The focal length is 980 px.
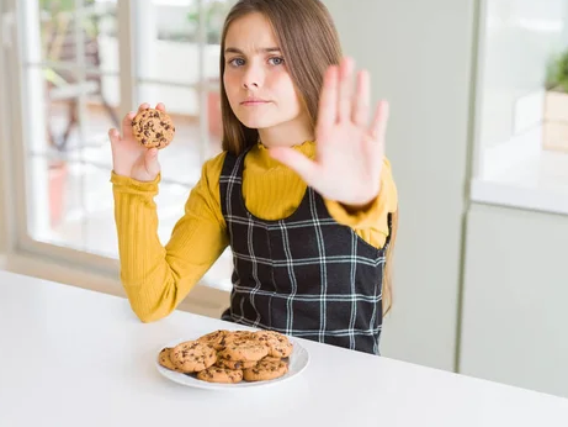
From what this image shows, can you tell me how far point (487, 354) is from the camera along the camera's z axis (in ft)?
8.42

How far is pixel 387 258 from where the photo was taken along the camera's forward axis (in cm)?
177

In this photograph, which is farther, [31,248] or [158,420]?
[31,248]

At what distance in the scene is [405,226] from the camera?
2629 millimetres

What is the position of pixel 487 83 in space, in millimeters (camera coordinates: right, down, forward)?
(513, -328, 2462)

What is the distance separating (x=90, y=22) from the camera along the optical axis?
251 inches

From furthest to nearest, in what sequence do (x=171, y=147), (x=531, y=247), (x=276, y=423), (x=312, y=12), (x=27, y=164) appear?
1. (x=171, y=147)
2. (x=27, y=164)
3. (x=531, y=247)
4. (x=312, y=12)
5. (x=276, y=423)

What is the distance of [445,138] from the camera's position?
2520 mm

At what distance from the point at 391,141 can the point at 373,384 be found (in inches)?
53.7

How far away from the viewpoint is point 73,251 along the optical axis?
145 inches

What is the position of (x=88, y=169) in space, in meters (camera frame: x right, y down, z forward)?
(-1.27, -0.28, 6.42)

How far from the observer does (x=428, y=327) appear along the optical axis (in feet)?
8.73

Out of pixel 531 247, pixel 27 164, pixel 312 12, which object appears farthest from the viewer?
pixel 27 164

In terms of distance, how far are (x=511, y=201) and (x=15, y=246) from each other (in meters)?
2.15

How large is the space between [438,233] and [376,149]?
4.49ft

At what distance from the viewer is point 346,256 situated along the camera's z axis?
5.51ft

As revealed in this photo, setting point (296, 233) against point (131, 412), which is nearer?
point (131, 412)

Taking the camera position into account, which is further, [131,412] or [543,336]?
[543,336]

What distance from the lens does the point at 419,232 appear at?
8.56 ft

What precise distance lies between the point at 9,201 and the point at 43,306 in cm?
227

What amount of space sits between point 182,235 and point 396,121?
99 centimetres

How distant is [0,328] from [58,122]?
593cm

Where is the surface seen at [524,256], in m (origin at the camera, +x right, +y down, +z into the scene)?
(0.60, 0.11, 2.44)
